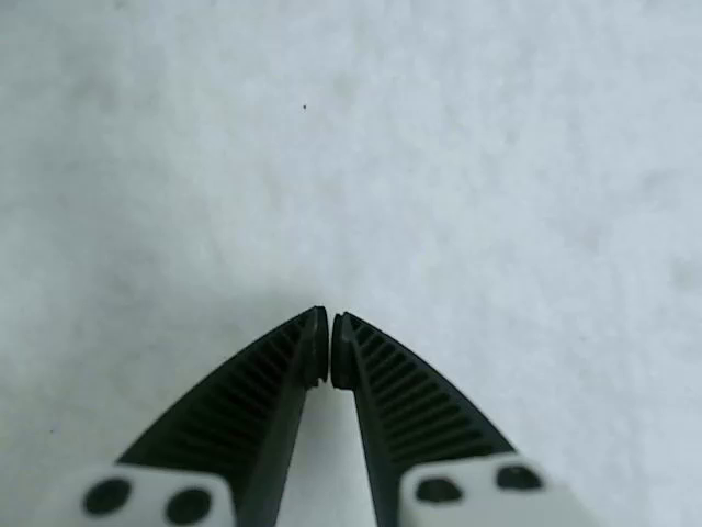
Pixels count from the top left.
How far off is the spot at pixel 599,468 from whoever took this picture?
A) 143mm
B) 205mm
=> A)
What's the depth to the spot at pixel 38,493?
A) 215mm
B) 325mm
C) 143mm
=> C)
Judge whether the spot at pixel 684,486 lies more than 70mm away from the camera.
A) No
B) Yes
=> B)
